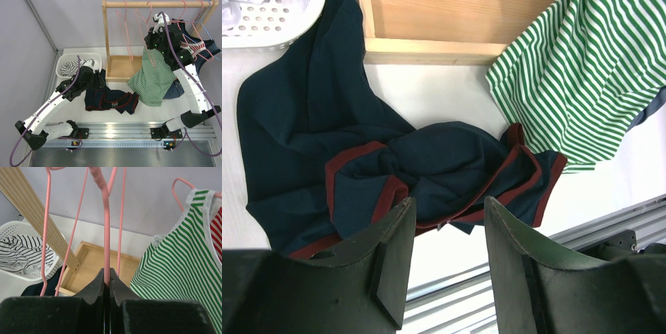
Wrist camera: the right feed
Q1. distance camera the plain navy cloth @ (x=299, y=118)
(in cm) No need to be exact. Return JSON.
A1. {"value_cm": 31}

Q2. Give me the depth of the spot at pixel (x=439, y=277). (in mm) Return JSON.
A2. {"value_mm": 415}

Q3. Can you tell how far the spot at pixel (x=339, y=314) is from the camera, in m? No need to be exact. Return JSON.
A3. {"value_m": 0.06}

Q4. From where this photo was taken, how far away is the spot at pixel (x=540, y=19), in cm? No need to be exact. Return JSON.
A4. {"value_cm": 38}

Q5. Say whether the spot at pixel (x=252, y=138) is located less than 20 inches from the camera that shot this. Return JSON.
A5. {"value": true}

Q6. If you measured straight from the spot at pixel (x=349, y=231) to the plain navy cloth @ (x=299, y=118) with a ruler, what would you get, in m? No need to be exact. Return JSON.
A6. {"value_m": 0.14}

